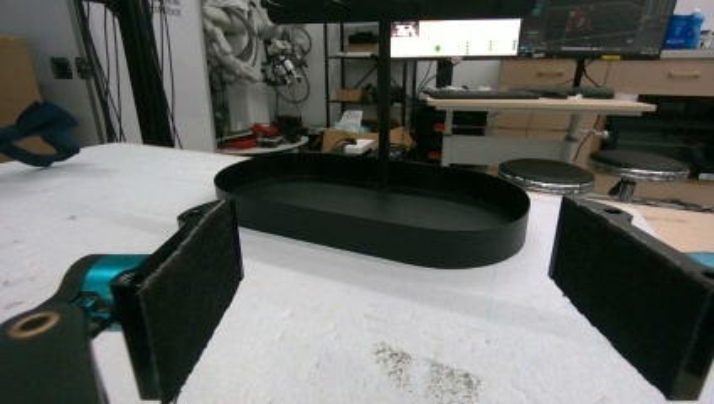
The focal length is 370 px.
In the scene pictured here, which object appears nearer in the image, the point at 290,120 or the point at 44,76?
the point at 44,76

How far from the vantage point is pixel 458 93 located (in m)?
1.513

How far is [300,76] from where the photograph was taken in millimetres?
3267

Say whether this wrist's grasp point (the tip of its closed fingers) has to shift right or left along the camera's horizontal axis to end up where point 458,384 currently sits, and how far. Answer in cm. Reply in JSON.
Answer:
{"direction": "right", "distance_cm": 3.7}

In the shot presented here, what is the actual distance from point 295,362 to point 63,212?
312 millimetres

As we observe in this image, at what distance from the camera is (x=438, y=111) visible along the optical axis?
285.3 centimetres

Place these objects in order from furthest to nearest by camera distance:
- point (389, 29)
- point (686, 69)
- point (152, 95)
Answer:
point (686, 69), point (152, 95), point (389, 29)

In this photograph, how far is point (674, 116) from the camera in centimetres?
212.8

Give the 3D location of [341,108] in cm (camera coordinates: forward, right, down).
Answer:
(345.8, -14.6, -87.8)

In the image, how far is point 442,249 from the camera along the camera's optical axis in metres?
0.249

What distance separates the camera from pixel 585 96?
151.6cm

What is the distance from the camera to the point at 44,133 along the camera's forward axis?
0.436 m

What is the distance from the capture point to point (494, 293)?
226 millimetres

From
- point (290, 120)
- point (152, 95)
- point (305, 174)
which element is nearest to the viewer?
point (305, 174)

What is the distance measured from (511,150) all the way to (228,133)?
2.025 metres

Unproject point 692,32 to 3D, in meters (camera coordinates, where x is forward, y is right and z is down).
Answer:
(2.090, 1.926, -0.967)

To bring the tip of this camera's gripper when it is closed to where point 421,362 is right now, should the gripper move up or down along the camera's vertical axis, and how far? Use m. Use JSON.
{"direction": "down", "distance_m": 0.070}

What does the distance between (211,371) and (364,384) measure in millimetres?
71

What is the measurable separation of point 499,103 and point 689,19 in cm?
170.7

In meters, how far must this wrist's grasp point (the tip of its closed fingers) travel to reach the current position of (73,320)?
0.078

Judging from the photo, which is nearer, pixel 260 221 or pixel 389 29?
pixel 260 221

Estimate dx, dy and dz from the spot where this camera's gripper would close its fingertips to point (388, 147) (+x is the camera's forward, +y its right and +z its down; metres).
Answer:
(0.280, 0.025, -0.065)

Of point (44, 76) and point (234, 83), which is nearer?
point (44, 76)

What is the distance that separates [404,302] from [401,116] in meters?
2.907

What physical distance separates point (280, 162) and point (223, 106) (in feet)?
8.645

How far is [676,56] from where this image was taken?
6.391ft

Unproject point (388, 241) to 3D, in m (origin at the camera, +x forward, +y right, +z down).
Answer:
(0.261, 0.023, 0.028)
